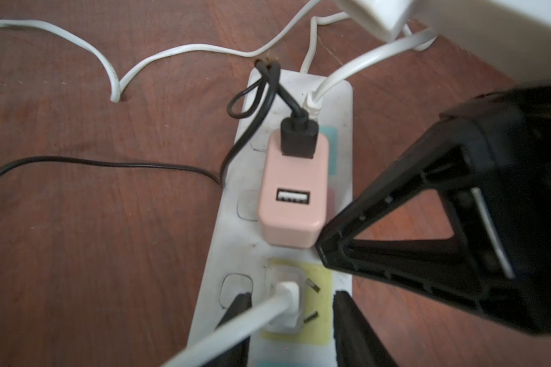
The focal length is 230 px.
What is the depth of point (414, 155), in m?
0.08
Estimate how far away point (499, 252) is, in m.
0.06
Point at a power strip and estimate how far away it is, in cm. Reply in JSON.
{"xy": [242, 256], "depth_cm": 14.3}
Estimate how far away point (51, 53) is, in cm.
18.8
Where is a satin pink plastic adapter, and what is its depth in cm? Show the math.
Location: (296, 178)
Endpoints: (261, 185), (326, 192)
Size in pixels = √((326 − 261)² + (192 − 185)²) = 65 px
Actual size ≈ 3.1 cm
Depth = focal length × actual size ÷ size in pixels = 230 × 3.1 ÷ 65 = 11.0 cm
